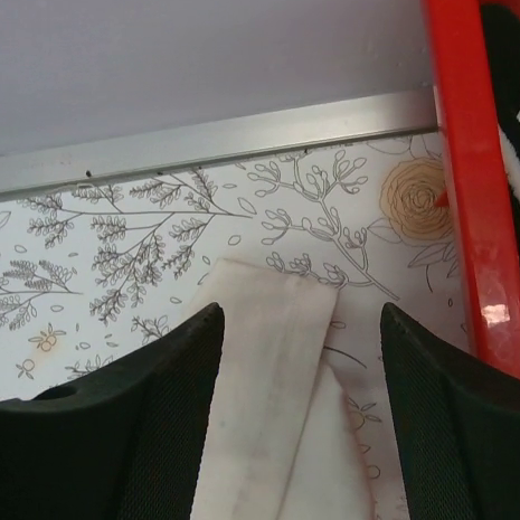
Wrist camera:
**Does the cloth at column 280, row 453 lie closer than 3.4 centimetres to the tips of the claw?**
No.

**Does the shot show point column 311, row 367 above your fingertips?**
No.

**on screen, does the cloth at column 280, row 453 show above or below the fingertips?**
Below.

